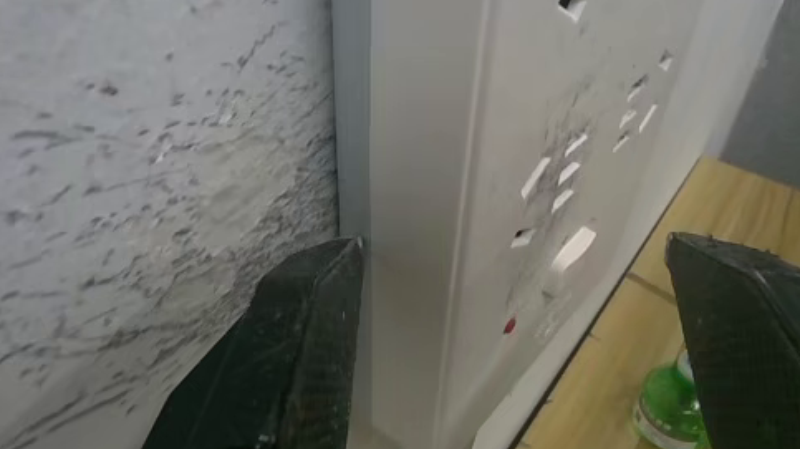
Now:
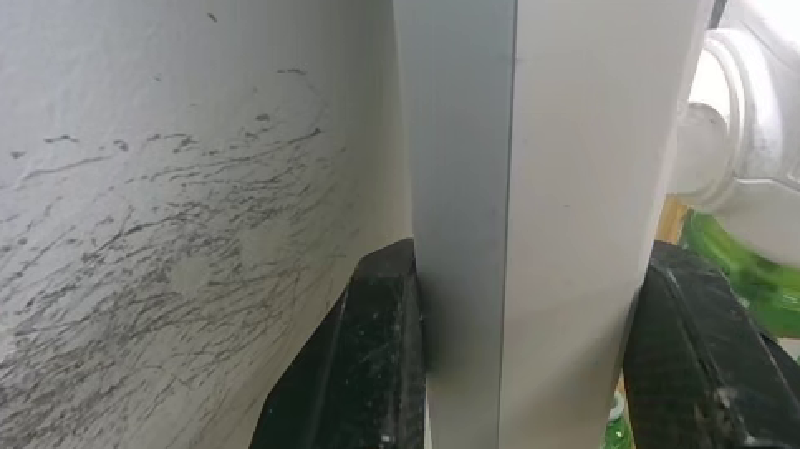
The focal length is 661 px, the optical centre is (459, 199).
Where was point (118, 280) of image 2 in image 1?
moved
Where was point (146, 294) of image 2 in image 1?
moved
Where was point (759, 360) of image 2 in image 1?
on the gripper
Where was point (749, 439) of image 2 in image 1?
on the gripper
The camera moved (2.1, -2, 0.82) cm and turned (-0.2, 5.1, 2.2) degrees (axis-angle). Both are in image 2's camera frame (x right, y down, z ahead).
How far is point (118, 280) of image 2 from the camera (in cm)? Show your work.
Match in image 1: it moved, so can't triangulate
Estimated depth ≈ 8.9 cm
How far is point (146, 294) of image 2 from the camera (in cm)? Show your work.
Match in image 1: it moved, so can't triangulate
Estimated depth ≈ 9.6 cm
